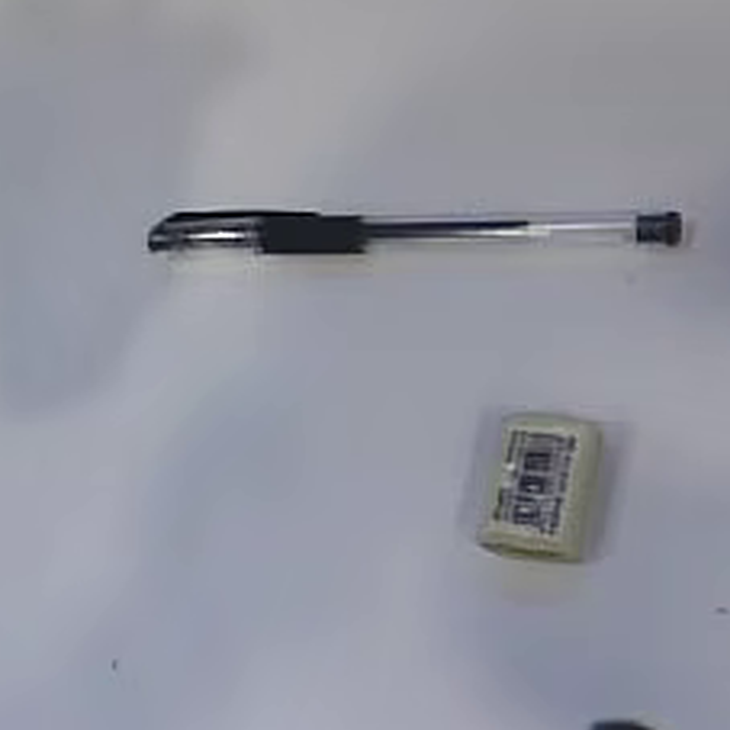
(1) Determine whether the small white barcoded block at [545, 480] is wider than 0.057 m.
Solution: nope
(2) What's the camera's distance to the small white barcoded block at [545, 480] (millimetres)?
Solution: 366 mm
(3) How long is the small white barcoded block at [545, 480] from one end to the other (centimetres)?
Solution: 3.4 cm
